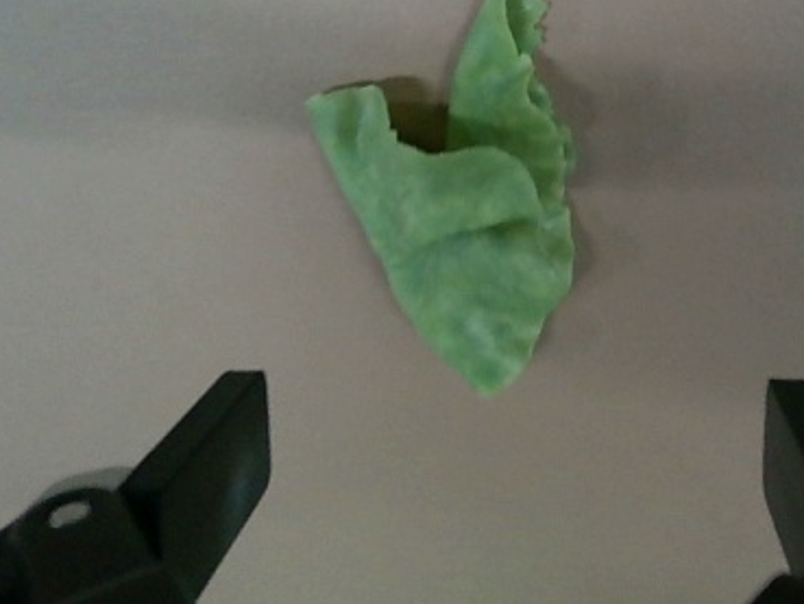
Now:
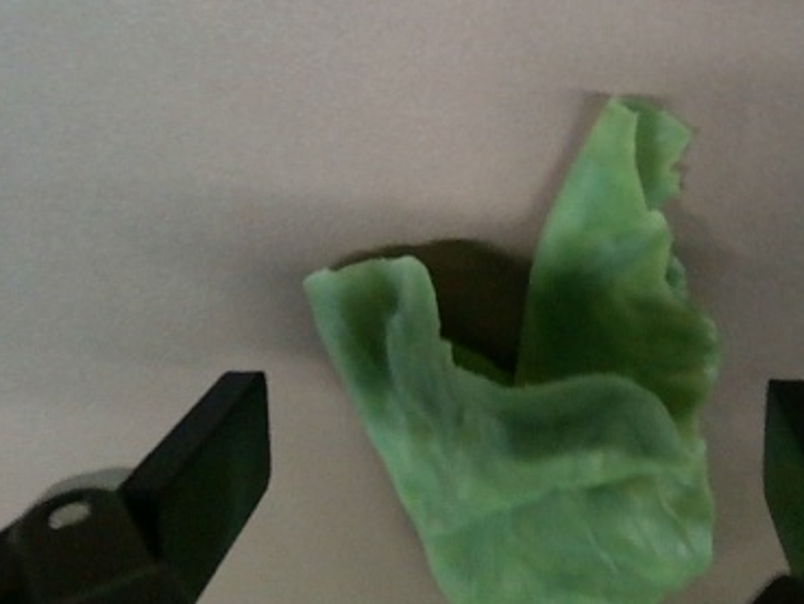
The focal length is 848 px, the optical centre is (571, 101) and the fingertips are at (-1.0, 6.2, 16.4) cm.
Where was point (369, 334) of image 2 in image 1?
[345, 132]
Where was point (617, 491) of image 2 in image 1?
[508, 235]
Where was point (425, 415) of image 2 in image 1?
[383, 182]
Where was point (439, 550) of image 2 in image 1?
[396, 275]
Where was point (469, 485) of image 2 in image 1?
[412, 226]
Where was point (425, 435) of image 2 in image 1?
[384, 196]
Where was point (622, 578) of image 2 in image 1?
[515, 297]
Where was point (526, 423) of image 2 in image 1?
[444, 181]
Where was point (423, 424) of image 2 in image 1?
[382, 189]
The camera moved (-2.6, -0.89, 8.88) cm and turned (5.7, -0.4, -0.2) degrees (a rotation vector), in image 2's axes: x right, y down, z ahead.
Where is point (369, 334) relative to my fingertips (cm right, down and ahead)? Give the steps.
Same point in image 1: (345, 132)
Lens distortion: small
Without the rotation = (345, 132) rotated by (-5.7, 0.4, 0.2) degrees = (349, 216)
Parallax in y = 216 - 334 = -118 px
Pixels from centre = 216 - 101 = 115 px
Depth = (focal length * move down - pixels from centre * move ahead) / parallax = (848 * (-0.89) - 115 * 8.88) / (-118) = (-754.72 - 1021.2) / (-118) = -1775.92 / (-118) = 15.1 cm
Right of the camera = (x - centre x) * depth / focal length = (369 - 571) * 15.1 / 848 = -3.6 cm
Down from the camera = (y - centre y) * depth / focal length = (334 - 101) * 15.1 / 848 = 4.1 cm
From the fingertips = (right, down, depth) - fingertips = (-3.6, 4.1, 15.1) - (-1.0, 6.2, 16.4) = (-2.6, -2.1, -1.3) cm
Between the fingers? no
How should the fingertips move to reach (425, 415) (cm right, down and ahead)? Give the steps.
Same point in image 1: (383, 182)
Lens distortion: small
Without the rotation = (383, 182) rotated by (-5.7, 0.4, 0.2) degrees = (386, 267)
Parallax in y = 267 - 415 = -148 px
Pixels from centre = 267 - 101 = 166 px
Depth = (focal length * move down - pixels from centre * move ahead) / parallax = (848 * (-0.89) - 166 * 8.88) / (-148) = (-754.72 - 1474.08) / (-148) = -2228.8 / (-148) = 15.1 cm
Right of the camera = (x - centre x) * depth / focal length = (425 - 571) * 15.1 / 848 = -2.6 cm
Down from the camera = (y - centre y) * depth / focal length = (415 - 101) * 15.1 / 848 = 5.6 cm
From the fingertips = (right, down, depth) - fingertips = (-2.6, 5.6, 15.1) - (-1.0, 6.2, 16.4) = (-1.6, -0.6, -1.3) cm
Between the fingers? yes
